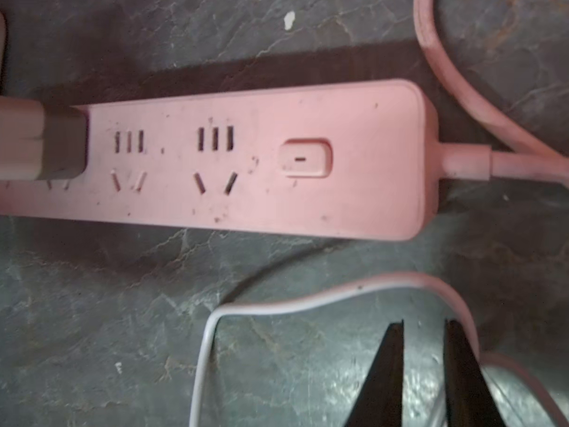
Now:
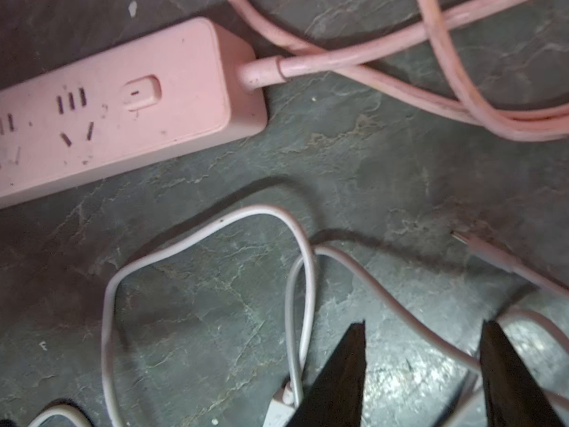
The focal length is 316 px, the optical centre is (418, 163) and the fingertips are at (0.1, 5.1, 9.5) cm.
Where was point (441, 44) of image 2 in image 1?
out of view
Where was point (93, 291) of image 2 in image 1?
[181, 330]
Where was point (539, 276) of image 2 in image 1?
out of view
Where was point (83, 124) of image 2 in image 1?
[224, 172]
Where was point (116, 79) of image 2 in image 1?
[277, 130]
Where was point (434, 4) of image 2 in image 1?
out of view
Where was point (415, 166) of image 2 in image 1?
out of view
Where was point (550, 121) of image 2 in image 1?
out of view
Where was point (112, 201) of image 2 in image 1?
[222, 238]
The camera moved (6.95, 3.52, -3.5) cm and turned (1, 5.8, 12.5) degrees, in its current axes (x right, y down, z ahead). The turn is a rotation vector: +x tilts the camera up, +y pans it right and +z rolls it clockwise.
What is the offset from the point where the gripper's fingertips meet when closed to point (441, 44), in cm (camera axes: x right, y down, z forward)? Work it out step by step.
Match in image 1: out of view, so can't triangulate
Estimated depth ~ 11.6 cm
Right of the camera ~ 0.9 cm
Down from the camera ~ -4.1 cm
Offset = (right, down, depth) - fingertips = (0.9, -4.1, 11.6) - (0.1, 5.1, 9.5) = (0.8, -9.2, 2.1) cm
Would closing now pinch that exact spot? no
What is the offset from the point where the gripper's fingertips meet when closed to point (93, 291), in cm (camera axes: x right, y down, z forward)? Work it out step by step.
Match in image 1: (181, 330)
Lens distortion: small
Without the rotation = (181, 330) rotated by (-1, -5.8, -12.5) degrees = (172, 407)
Parallax in y = 407 - 291 = 116 px
Pixels from centre = 407 - 163 = 244 px
Depth = (focal length * move down - pixels from centre * move ahead) / parallax = (316 * 3.52 - 244 * (-3.5)) / 116 = (1112.32 - (-854)) / 116 = 1966.32 / 116 = 17.0 cm
Right of the camera ~ -17.5 cm
Down from the camera ~ 6.4 cm
Offset = (right, down, depth) - fingertips = (-17.5, 6.4, 17.0) - (0.1, 5.1, 9.5) = (-17.6, 1.3, 7.5) cm
Would closing now pinch that exact spot? no
